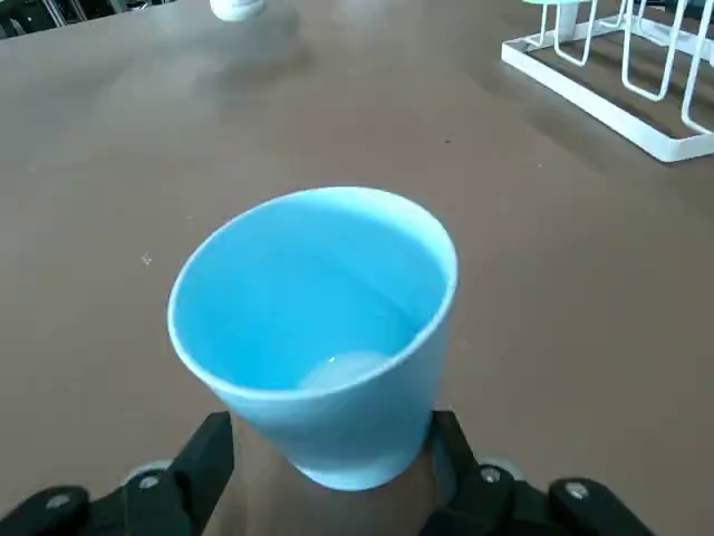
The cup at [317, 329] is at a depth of 16.4 cm.
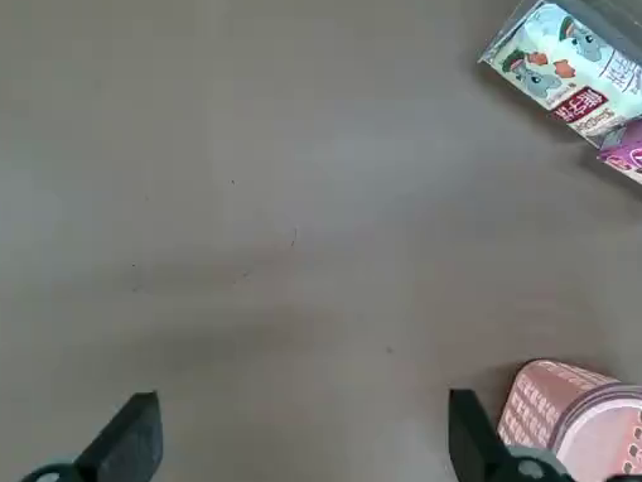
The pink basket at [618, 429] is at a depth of 59.8 cm.
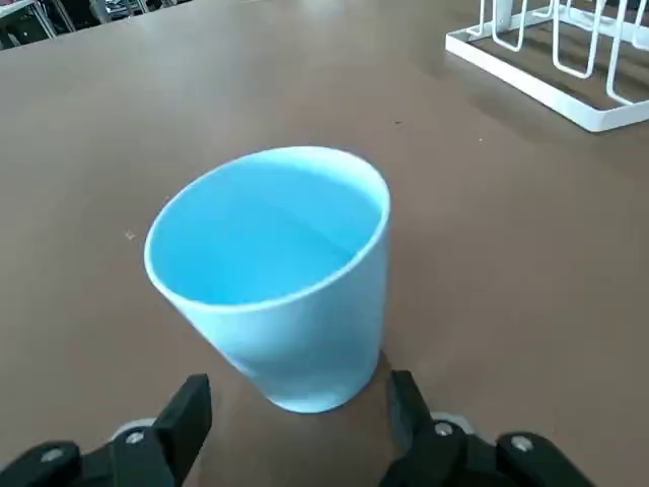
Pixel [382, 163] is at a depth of 28.1 cm.
